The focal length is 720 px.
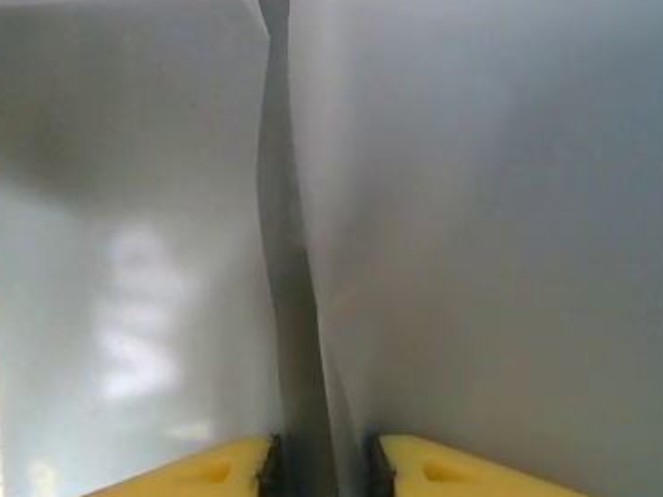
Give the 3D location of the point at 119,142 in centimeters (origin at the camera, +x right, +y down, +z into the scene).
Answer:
(-2.7, -1.4, 9.1)

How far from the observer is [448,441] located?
87 millimetres

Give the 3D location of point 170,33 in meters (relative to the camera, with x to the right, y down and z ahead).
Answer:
(-0.020, -0.026, 0.086)

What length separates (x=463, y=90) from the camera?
0.076 metres

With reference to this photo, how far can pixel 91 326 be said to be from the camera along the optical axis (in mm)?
98

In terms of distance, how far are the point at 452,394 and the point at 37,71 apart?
6.7 cm

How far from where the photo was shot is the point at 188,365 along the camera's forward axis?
0.095m

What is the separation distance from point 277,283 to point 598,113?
42mm

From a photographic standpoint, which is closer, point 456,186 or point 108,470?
point 456,186

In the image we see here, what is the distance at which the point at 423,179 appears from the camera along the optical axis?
0.080m

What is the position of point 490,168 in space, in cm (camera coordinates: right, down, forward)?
(1.7, -0.9, 7.8)

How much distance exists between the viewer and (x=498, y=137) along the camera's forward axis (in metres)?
0.077

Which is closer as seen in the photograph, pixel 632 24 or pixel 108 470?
pixel 632 24

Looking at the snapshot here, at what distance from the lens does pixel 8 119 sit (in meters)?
0.095

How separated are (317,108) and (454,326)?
0.097 ft

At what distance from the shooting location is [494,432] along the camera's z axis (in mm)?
85

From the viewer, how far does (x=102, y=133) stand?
0.091m

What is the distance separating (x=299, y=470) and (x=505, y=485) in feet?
0.095

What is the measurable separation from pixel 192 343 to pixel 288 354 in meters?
0.013

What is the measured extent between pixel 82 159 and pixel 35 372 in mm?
33
